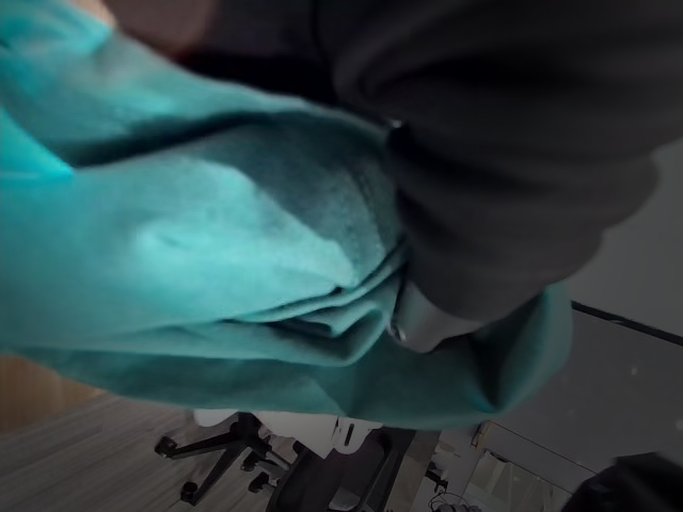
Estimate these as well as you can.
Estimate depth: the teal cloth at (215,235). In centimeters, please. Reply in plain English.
The distance from the camera to the teal cloth at (215,235) comes out to 7 centimetres.

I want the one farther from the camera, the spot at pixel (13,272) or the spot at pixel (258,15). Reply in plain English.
Ranking the spot at pixel (13,272) and the spot at pixel (258,15) by depth, the farther comes out as the spot at pixel (13,272).

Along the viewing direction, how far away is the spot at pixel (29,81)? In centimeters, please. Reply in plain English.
The estimated depth of the spot at pixel (29,81) from the camera is 7 centimetres.

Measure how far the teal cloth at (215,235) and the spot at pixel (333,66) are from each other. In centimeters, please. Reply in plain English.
Between the teal cloth at (215,235) and the spot at pixel (333,66), the distance is 4 centimetres.

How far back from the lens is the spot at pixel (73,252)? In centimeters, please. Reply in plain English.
The z-distance from the camera to the spot at pixel (73,252) is 7 centimetres.

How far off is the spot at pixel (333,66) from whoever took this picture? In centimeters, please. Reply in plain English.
The z-distance from the camera to the spot at pixel (333,66) is 6 centimetres.

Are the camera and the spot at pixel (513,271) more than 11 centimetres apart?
No.

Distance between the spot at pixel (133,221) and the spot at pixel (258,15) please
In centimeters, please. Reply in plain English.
The 3D distance between the spot at pixel (133,221) and the spot at pixel (258,15) comes to 5 centimetres.

